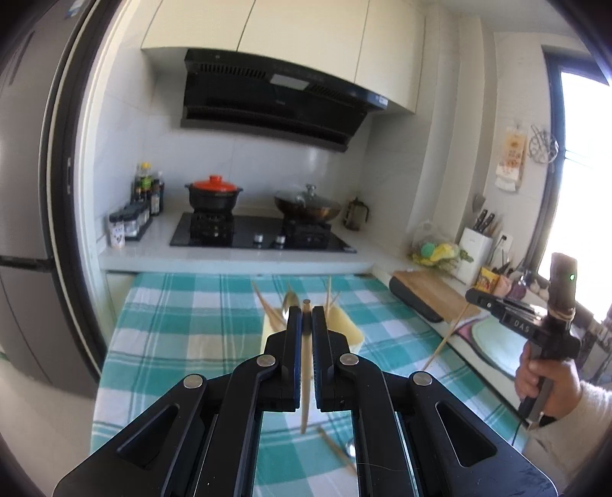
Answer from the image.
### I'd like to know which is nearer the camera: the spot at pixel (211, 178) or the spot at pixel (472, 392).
spot at pixel (472, 392)

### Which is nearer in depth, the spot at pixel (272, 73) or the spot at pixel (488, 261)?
spot at pixel (272, 73)

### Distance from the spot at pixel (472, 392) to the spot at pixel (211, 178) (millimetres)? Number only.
1135

